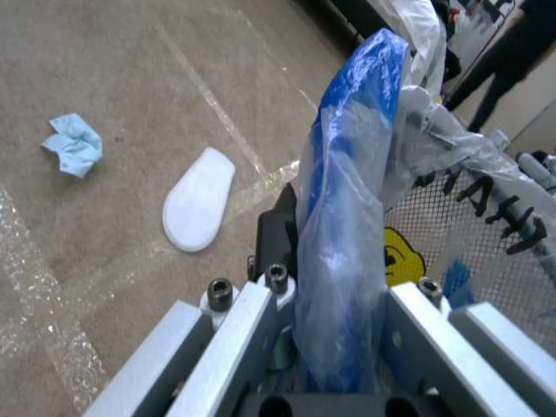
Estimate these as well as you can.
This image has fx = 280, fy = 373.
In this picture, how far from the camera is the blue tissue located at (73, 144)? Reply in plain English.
Around 483 mm.
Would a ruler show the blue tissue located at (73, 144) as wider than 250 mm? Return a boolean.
false
